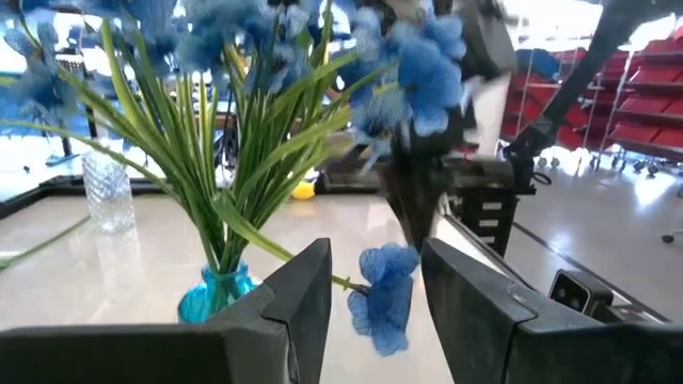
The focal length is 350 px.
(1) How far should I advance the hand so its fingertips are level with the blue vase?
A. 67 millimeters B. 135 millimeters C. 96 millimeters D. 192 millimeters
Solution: C
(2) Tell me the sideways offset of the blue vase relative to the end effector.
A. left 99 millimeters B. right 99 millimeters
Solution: A
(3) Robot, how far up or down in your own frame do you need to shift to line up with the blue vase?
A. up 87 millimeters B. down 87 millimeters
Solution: B
